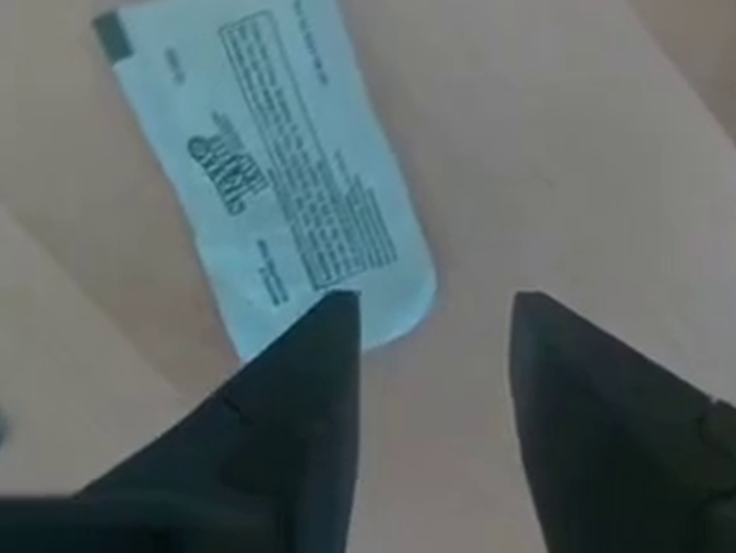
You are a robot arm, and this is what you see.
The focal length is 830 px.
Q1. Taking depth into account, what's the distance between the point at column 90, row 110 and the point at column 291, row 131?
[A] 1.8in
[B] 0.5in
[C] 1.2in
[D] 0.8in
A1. [C]

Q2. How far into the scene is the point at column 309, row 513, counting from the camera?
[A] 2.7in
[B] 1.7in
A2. [A]

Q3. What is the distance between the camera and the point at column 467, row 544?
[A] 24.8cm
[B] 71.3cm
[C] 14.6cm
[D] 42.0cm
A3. [C]

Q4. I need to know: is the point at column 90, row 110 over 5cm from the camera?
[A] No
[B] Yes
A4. [B]

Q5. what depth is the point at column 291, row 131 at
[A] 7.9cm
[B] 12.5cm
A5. [B]

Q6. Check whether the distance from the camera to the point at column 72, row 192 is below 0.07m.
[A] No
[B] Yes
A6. [A]

